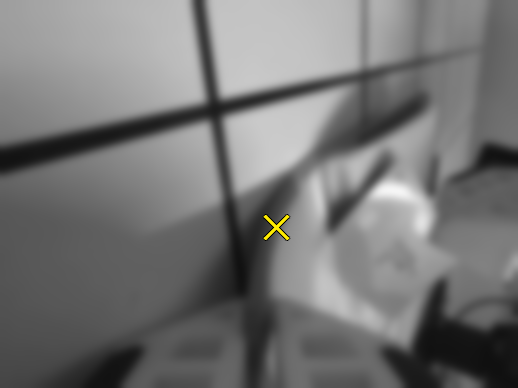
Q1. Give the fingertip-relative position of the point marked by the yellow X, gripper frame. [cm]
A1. Right 0.4 centimetres, up 2.0 centimetres, forward 1.5 centimetres

